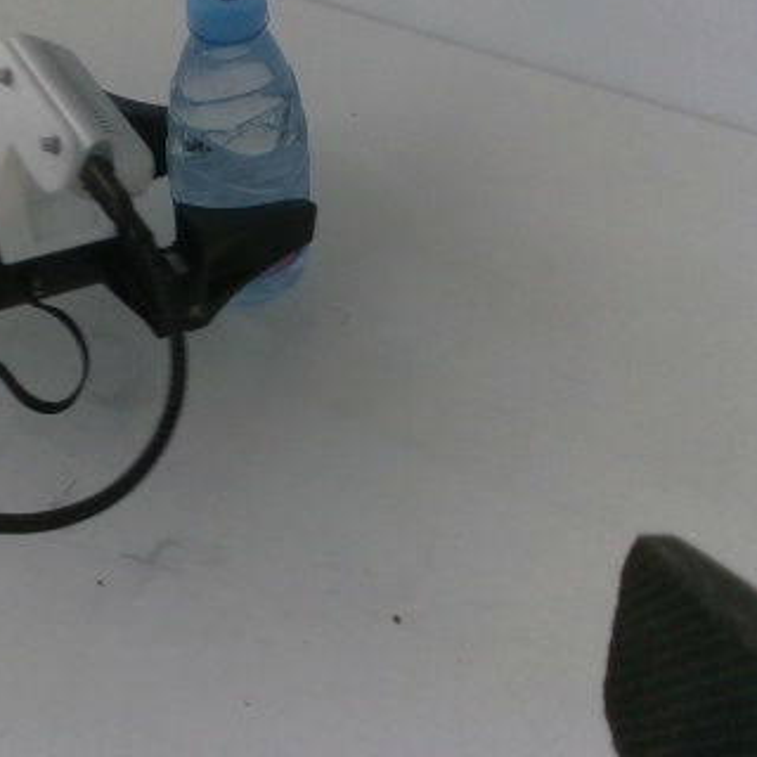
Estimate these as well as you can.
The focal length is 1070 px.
The forward offset of the bottle at (x=233, y=107) from the gripper's fingertips along the approach axis is 13 inches.
